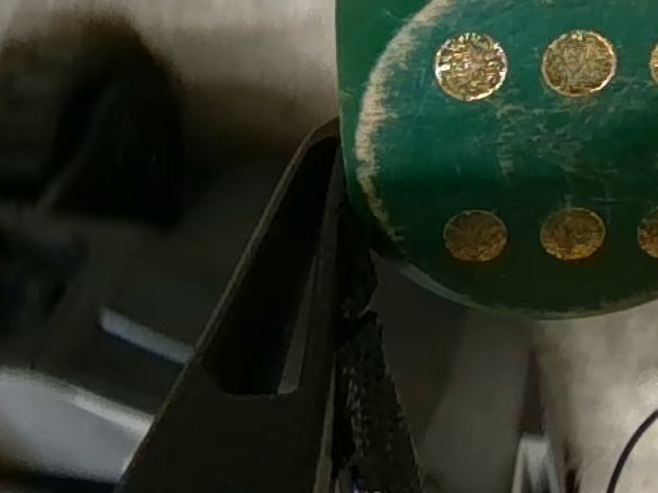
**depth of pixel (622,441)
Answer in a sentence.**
Pixel (622,441) lies at roughly 69.9 cm from the camera.

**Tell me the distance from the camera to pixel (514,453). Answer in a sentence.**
The z-distance from the camera to pixel (514,453) is 48.9 cm.

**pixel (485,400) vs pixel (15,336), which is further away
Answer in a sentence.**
Comparing pixel (485,400) with pixel (15,336), the object at greater depth is pixel (485,400).

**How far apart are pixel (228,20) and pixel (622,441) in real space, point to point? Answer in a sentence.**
A straight line from pixel (228,20) to pixel (622,441) would be 47.7 cm long.

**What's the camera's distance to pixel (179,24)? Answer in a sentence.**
The scene depth at pixel (179,24) is 49.2 cm.

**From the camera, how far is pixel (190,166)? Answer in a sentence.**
In this image, the depth of pixel (190,166) is roughly 57.0 cm.

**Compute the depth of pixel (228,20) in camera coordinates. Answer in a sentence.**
By my estimate, pixel (228,20) is 47.6 cm from the camera.

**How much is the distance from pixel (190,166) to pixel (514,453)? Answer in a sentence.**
The vector from pixel (190,166) to pixel (514,453) has a length of 27.4 cm.

